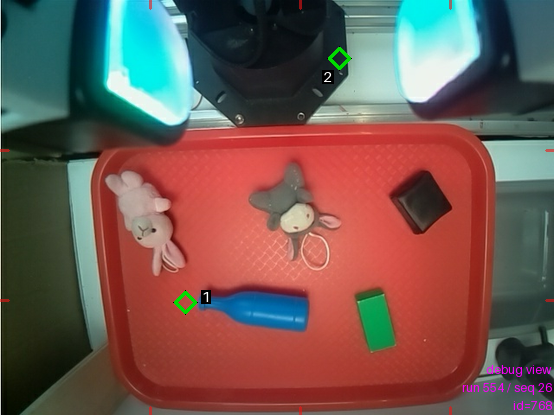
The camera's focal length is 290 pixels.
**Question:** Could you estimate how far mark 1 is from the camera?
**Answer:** Approximately 31.3 centimeters

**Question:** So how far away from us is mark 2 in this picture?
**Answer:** Approximately 27.2 centimeters

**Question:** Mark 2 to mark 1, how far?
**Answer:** Approximately 30.3 centimeters

